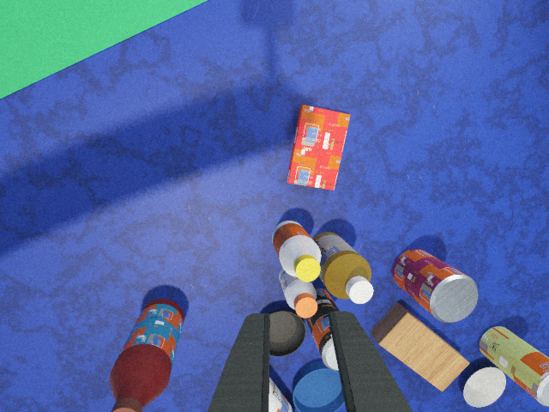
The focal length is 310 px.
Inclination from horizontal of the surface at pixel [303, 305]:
0 degrees
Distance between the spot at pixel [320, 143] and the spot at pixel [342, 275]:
19 cm
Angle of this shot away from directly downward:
15 degrees
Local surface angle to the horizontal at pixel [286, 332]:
0 degrees
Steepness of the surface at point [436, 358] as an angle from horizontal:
0 degrees
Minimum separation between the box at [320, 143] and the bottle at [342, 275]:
7 cm
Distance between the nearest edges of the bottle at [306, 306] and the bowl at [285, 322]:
3 cm
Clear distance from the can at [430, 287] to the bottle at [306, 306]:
15 cm
